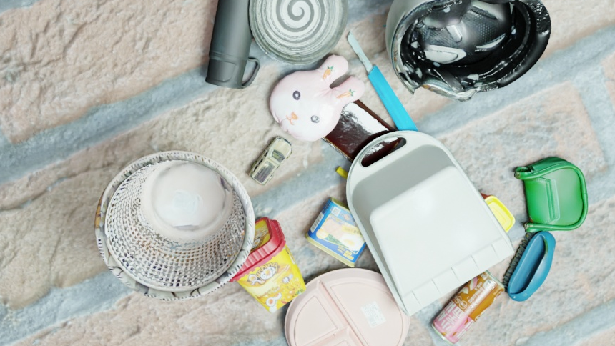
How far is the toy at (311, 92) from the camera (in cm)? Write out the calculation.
Opposite edges: (274, 119), (348, 63)
Actual size ≈ 15.8 cm
Size in the image = √((348 - 274)² + (119 - 63)²) = 93 px
Focal length ≈ 660 px
Depth = focal length × actual size / size in the image = 660 × 15.8 / 93 = 112.1 cm
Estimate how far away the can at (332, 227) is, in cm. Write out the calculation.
Opposite edges: (316, 216), (365, 246)
Actual size ≈ 10.1 cm
Size in the image = √((365 - 316)² + (246 - 216)²) = 57 px
Depth = focal length × actual size / size in the image = 660 × 10.1 / 57 = 116.9 cm
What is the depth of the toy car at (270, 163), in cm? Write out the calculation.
Opposite edges: (286, 139), (254, 181)
Actual size ≈ 9.1 cm
Size in the image = √((286 - 254)² + (181 - 139)²) = 53 px
Depth = focal length × actual size / size in the image = 660 × 9.1 / 53 = 113.3 cm
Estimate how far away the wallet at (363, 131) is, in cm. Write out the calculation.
Opposite edges: (375, 113), (341, 153)
Actual size ≈ 9.4 cm
Size in the image = √((375 - 341)² + (153 - 113)²) = 52 px
Depth = focal length × actual size / size in the image = 660 × 9.4 / 52 = 119.3 cm
